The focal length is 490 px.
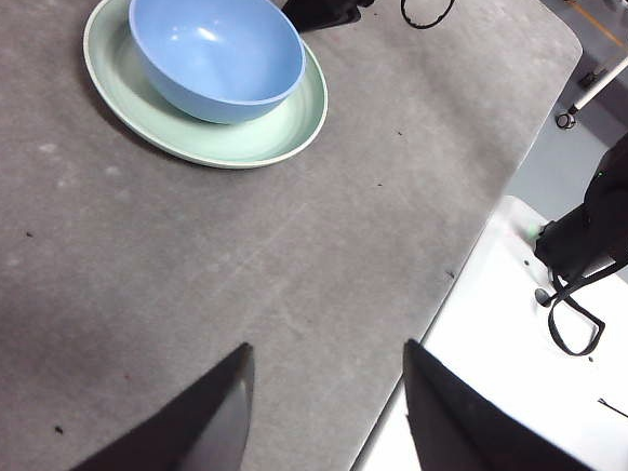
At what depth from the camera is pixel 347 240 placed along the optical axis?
1.362 ft

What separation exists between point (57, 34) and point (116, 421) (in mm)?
304

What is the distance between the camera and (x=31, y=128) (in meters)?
0.351

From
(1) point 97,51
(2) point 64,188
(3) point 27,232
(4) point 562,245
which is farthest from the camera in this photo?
(4) point 562,245

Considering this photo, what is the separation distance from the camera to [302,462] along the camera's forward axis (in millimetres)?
313

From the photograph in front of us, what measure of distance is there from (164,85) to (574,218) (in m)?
0.377

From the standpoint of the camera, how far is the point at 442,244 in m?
0.457

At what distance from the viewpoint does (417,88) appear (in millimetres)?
563

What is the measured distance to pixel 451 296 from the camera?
1.406ft

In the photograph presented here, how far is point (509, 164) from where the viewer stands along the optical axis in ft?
1.847

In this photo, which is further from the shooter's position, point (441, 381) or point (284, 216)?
point (284, 216)

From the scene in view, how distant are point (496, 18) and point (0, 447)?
0.771m

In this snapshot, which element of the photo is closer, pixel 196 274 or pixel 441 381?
pixel 441 381

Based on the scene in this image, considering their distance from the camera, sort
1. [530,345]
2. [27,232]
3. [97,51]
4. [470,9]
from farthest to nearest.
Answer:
1. [470,9]
2. [530,345]
3. [97,51]
4. [27,232]

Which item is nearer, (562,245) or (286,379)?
(286,379)

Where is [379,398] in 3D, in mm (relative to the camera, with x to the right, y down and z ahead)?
(48, 119, 356)

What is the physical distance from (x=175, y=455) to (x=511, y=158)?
569mm

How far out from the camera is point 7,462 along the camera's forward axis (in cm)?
25.5

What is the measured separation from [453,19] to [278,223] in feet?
1.490

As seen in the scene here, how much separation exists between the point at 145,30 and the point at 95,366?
0.260 m

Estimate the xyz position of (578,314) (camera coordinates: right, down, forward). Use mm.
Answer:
(263, 79, 481)

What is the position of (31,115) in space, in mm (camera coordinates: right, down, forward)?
(-199, -85, 356)

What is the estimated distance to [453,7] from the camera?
69.1 cm
